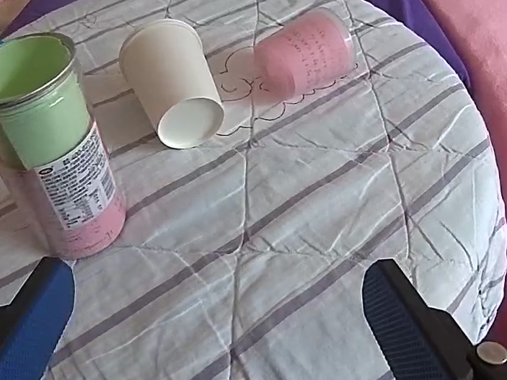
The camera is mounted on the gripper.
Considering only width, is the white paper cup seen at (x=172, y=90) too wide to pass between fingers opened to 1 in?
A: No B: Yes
B
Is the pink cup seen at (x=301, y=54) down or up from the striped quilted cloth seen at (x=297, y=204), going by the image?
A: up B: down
A
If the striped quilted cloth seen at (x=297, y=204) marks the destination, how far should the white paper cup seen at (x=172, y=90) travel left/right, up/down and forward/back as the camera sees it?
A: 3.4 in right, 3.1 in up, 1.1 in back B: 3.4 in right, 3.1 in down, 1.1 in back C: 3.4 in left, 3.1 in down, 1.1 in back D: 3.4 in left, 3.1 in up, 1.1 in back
B
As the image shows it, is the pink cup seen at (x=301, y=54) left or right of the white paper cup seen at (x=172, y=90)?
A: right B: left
A
